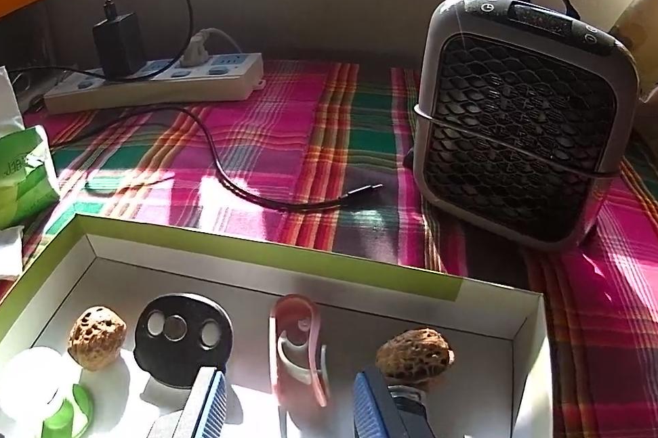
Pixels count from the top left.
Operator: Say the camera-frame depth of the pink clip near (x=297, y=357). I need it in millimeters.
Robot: 171 mm
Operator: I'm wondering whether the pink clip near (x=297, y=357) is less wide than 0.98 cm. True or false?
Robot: false
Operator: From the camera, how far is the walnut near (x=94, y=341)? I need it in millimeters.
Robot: 168 mm
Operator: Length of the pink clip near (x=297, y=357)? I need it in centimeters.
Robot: 5.4 cm
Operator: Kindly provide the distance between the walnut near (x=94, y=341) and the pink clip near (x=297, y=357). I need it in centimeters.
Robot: 8.9 cm
